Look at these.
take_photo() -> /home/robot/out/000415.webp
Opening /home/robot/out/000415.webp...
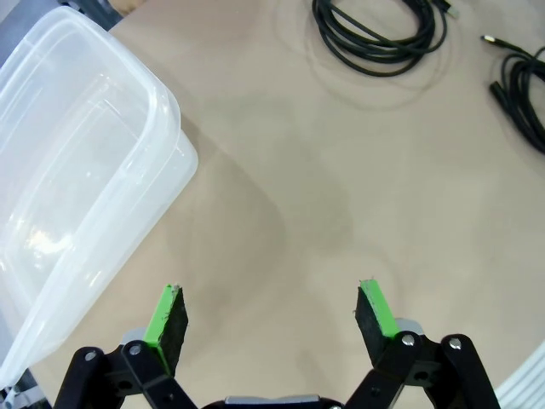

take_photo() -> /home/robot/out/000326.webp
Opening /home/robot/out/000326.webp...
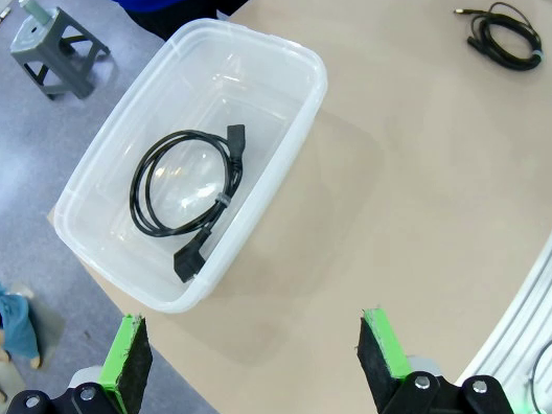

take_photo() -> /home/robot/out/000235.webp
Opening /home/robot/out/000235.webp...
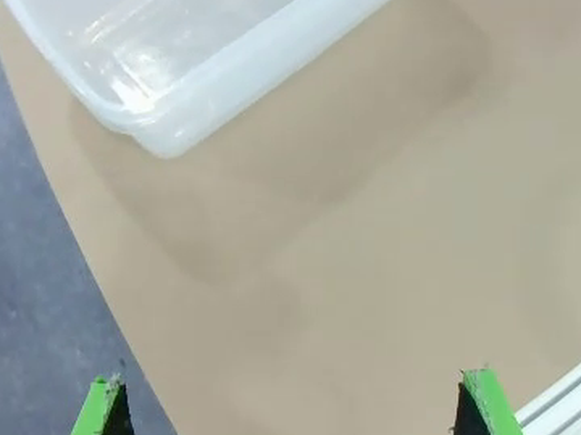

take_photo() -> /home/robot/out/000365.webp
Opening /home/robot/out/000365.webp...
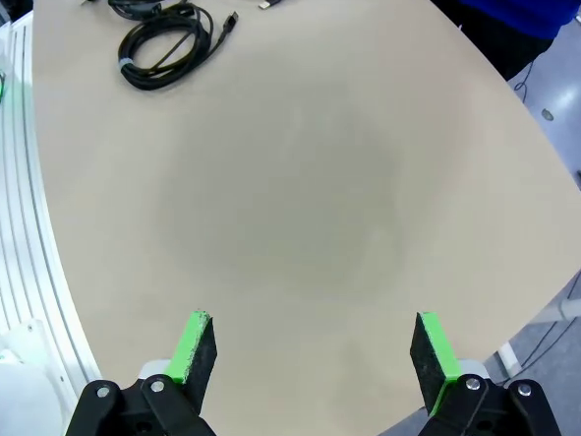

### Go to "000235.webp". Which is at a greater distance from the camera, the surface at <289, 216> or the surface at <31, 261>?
The surface at <31, 261>.

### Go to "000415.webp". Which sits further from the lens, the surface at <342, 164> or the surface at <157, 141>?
The surface at <342, 164>.

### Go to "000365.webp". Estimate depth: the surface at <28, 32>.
0.637 m.

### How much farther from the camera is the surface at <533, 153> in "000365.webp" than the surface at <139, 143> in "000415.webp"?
0.220 m.

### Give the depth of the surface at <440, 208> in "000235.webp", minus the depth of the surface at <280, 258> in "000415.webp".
0.195 m.

